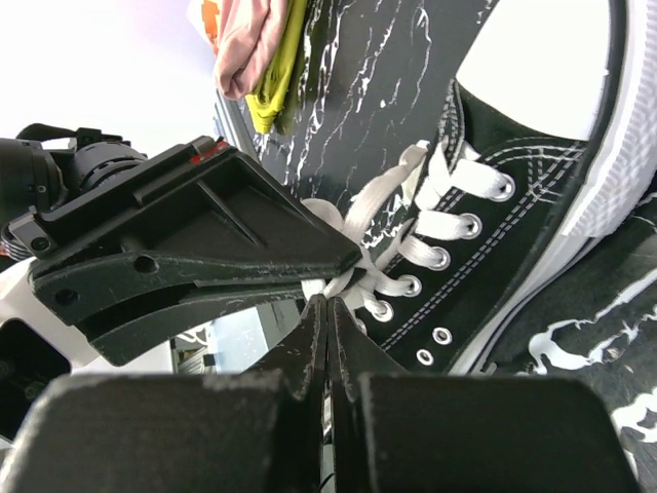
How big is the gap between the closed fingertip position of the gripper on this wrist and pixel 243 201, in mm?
59

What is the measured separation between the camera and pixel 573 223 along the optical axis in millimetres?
133

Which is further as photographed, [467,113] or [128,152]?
[128,152]

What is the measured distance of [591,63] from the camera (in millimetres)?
113

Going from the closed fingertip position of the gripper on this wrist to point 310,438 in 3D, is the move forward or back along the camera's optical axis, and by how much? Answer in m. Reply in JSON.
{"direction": "back", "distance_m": 0.097}

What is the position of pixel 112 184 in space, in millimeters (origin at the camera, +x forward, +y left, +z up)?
(165, 91, 27)

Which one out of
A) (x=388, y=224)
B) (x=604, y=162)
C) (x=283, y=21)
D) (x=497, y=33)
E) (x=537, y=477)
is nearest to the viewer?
(x=537, y=477)

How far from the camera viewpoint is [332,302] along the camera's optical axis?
0.132 metres

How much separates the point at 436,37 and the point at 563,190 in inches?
5.64

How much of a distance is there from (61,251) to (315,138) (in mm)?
268

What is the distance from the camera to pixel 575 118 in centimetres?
11.8

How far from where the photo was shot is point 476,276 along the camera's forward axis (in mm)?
155

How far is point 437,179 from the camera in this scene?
15.4cm

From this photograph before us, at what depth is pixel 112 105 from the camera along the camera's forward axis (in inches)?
28.65

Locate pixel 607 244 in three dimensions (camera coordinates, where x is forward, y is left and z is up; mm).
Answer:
(150, -103, 2)

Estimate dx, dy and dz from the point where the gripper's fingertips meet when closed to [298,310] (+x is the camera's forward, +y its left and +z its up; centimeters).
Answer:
(28.6, 3.5, -4.5)

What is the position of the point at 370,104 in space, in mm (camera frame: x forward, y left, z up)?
(292, -27, 107)

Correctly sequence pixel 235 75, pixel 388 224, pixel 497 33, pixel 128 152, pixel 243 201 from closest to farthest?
pixel 497 33 < pixel 243 201 < pixel 128 152 < pixel 388 224 < pixel 235 75

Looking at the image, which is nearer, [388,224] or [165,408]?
[165,408]

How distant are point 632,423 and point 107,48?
0.807 m

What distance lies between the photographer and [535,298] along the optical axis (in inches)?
7.02

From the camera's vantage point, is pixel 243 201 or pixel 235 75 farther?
pixel 235 75

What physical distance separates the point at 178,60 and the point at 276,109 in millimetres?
382

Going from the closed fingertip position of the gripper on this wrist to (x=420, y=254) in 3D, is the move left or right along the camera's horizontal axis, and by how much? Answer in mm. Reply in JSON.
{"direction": "right", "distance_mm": 35}

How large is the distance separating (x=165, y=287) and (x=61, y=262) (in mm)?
41

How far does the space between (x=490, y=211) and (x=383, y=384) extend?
119mm

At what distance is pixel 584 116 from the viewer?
116 millimetres
